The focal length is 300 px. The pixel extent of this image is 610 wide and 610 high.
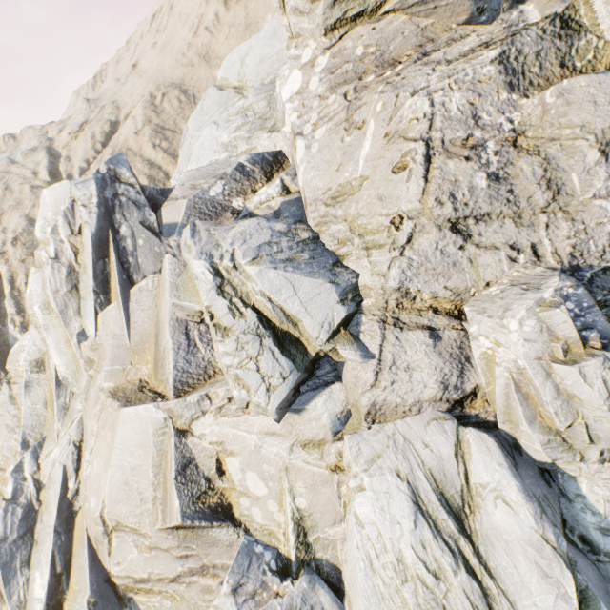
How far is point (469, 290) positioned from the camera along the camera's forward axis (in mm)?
7672

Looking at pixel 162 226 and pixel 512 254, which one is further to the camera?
pixel 162 226

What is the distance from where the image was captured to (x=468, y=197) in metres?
7.70

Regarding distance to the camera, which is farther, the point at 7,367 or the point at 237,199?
the point at 7,367

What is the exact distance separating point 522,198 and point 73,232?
49.8ft

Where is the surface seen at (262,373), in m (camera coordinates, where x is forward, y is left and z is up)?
(8.60, 1.20, -1.92)

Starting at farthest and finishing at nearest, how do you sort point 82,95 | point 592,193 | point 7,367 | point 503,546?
point 82,95 > point 7,367 > point 592,193 > point 503,546

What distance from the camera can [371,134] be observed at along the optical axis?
8.70 metres

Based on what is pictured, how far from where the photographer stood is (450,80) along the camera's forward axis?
7.77 m

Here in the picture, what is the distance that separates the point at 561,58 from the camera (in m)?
7.35

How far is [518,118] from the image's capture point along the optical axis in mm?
7512

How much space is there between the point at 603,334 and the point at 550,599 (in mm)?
5326

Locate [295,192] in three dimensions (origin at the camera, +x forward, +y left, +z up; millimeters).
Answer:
(10188, 302, 3773)

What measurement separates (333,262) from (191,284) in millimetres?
4596

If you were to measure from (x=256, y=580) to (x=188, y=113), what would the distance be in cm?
2897

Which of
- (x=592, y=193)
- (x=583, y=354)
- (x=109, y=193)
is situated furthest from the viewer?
(x=109, y=193)

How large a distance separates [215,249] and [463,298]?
23.3 feet

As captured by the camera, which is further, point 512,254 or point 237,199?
point 237,199

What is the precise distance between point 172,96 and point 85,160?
891 centimetres

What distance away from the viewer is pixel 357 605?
24.6 feet

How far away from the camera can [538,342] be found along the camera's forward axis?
20.2 ft

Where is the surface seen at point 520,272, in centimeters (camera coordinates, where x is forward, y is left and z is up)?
(727, -515, 78)

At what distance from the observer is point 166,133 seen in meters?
23.2
